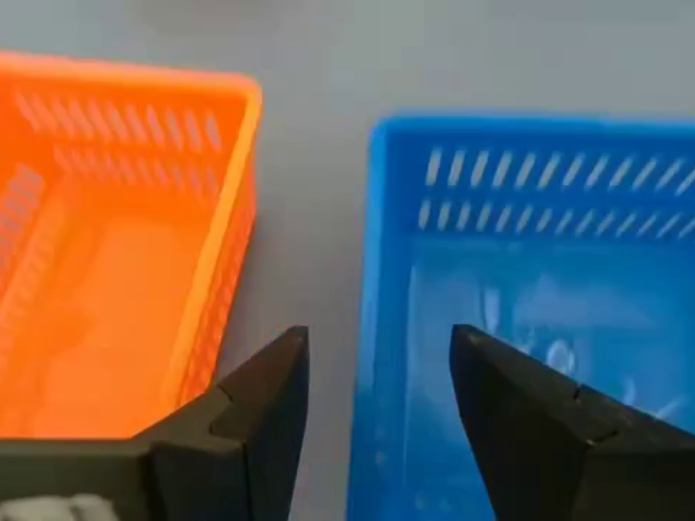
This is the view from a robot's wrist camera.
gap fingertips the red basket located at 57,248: 5.5 in.
